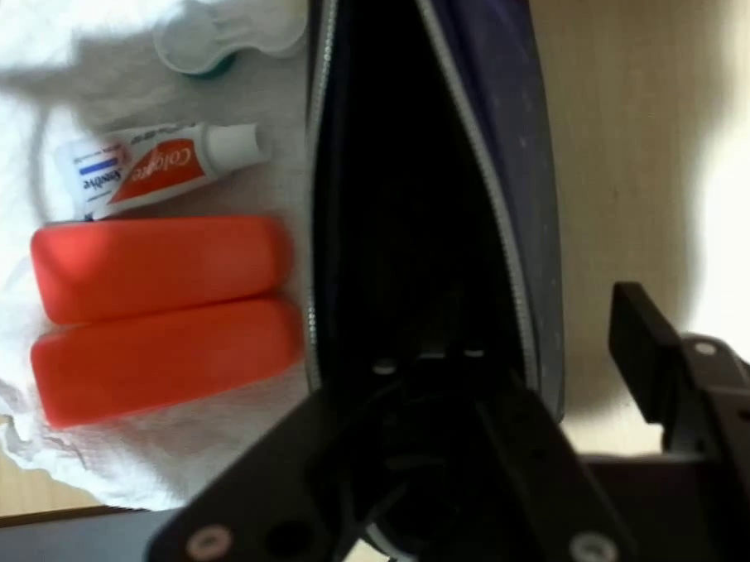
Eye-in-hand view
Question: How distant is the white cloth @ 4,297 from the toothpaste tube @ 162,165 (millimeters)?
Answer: 98 mm

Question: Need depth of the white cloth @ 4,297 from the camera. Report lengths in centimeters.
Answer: 26.9 cm

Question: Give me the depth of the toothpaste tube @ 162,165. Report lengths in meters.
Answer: 0.249 m

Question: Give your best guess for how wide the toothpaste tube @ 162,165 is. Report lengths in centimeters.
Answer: 3.2 cm

